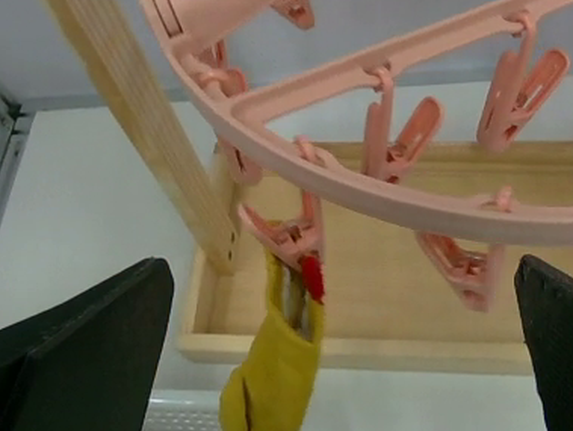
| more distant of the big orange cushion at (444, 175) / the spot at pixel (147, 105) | not in this picture |
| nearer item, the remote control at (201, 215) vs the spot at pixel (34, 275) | remote control not found |
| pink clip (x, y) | (298, 242) |
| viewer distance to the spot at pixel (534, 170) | 632mm |
